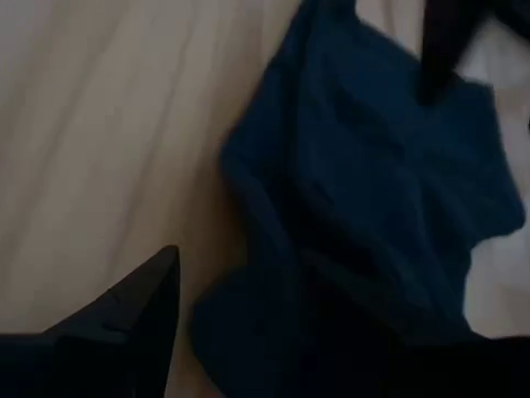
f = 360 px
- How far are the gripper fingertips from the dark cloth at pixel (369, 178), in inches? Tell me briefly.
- It's 5.6 inches.
